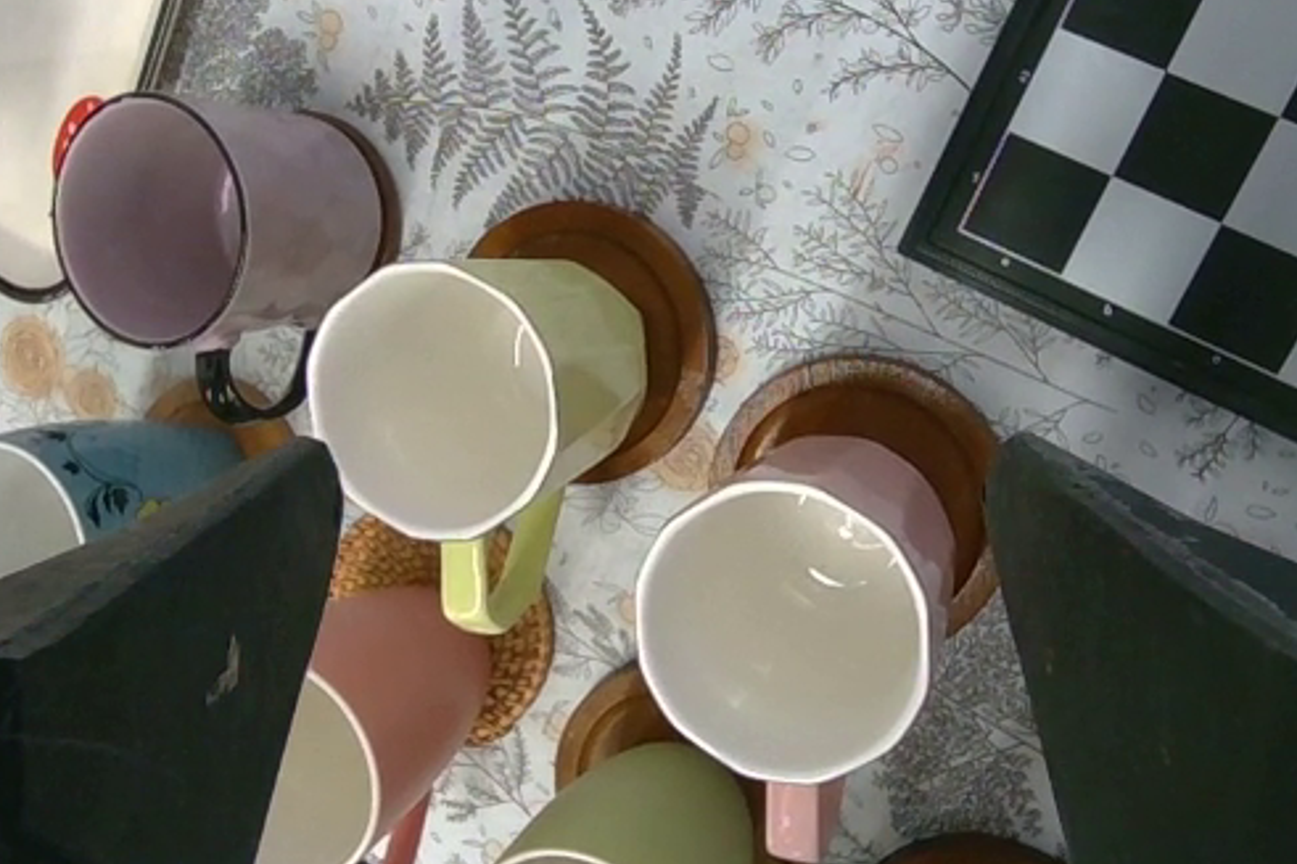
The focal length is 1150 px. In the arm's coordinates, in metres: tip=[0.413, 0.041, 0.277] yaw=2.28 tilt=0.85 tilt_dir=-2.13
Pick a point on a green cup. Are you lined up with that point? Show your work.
Green cup: pixel (630, 857)
Going straight down, the gripper lands at: (919, 309)
Gap right in the picture ≈ -0.074 m
Gap up in the picture ≈ -0.163 m
Picture right, in the arm's axes = (cos(yaw), sin(yaw)) = (cos(2.28), sin(2.28)) = (-0.651, 0.759)
Picture up, in the arm's axes = (-sin(yaw), cos(yaw)) = (-0.759, -0.651)
Move = gap right * picture right + gap up * picture up = -0.074 * (-0.651, 0.759) + (-0.163) * (-0.759, -0.651) = (0.172, 0.050) m
Target = tip + move = (0.413, 0.041) + (0.172, 0.050) = (0.585, 0.091) m
Distance to move = sqrt(0.172^2 + 0.050^2) = 0.179 m
Lined up (within 0.02 m)? 0.179 >= 0.02, so no
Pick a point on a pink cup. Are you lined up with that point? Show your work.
Pink cup: pixel (793, 590)
Going straight down, the gripper lands at: (919, 309)
Gap right in the picture ≈ -0.034 m
Gap up in the picture ≈ -0.089 m
Picture right, in the arm's axes = (cos(yaw), sin(yaw)) = (cos(2.28), sin(2.28)) = (-0.651, 0.759)
Picture up, in the arm's axes = (-sin(yaw), cos(yaw)) = (-0.759, -0.651)
Move = gap right * picture right + gap up * picture up = -0.034 * (-0.651, 0.759) + (-0.089) * (-0.759, -0.651) = (0.090, 0.032) m
Target = tip + move = (0.413, 0.041) + (0.090, 0.032) = (0.503, 0.073) m
Distance to move = sqrt(0.090^2 + 0.032^2) = 0.096 m
Lined up (within 0.02 m)? 0.096 >= 0.02, so no
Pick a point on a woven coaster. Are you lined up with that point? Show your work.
Woven coaster: pixel (521, 669)
Going straight down, the gripper lands at: (919, 309)
Gap right in the picture ≈ -0.158 m
Gap up in the picture ≈ -0.149 m
Picture right, in the arm's axes = (cos(yaw), sin(yaw)) = (cos(2.28), sin(2.28)) = (-0.651, 0.759)
Picture up, in the arm's axes = (-sin(yaw), cos(yaw)) = (-0.759, -0.651)
Move = gap right * picture right + gap up * picture up = -0.158 * (-0.651, 0.759) + (-0.149) * (-0.759, -0.651) = (0.216, -0.023) m
Target = tip + move = (0.413, 0.041) + (0.216, -0.023) = (0.629, 0.018) m
Distance to move = sqrt(0.216^2 + (-0.023)^2) = 0.217 m
Lined up (within 0.02 m)? 0.217 >= 0.02, so no
